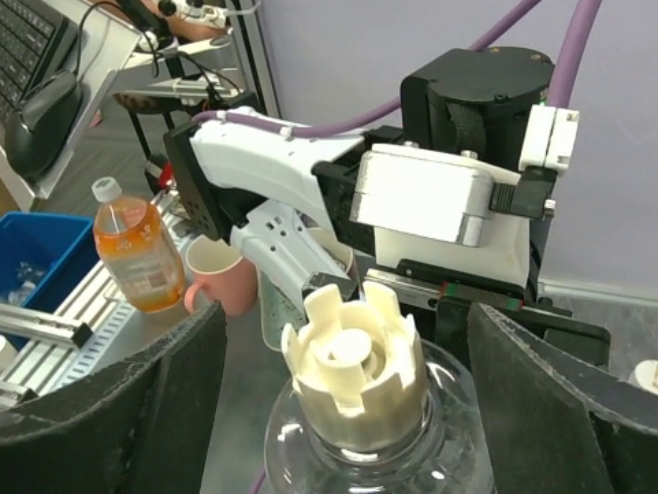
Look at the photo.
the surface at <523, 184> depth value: 0.153 meters
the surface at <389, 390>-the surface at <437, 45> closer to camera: the surface at <389, 390>
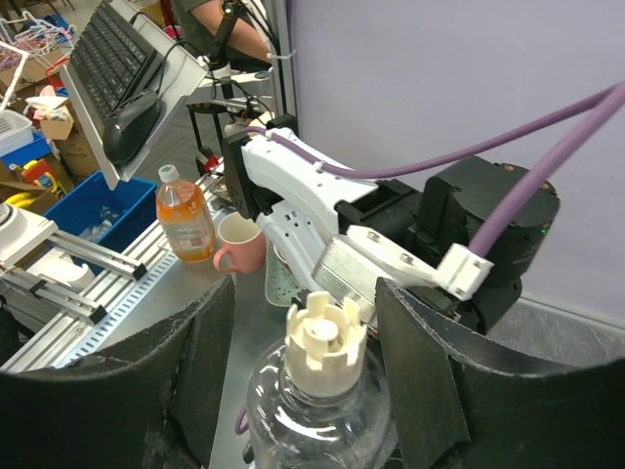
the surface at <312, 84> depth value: 0.641 meters
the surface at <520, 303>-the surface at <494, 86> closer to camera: the surface at <494, 86>
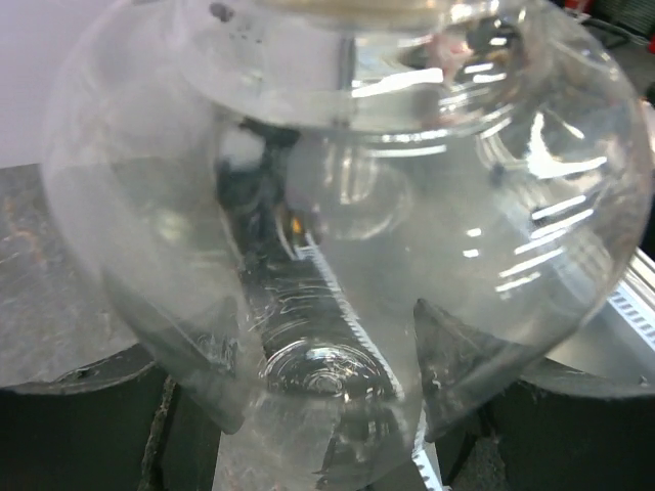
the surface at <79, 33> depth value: 0.617 meters
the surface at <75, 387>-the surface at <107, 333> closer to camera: the surface at <75, 387>
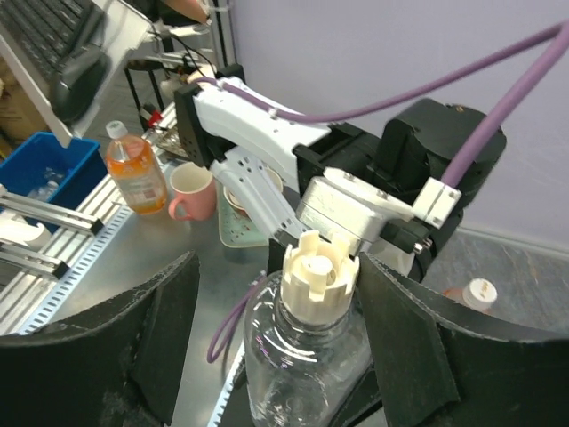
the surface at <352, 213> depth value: 0.159 meters
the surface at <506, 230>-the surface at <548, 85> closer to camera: the surface at <548, 85>
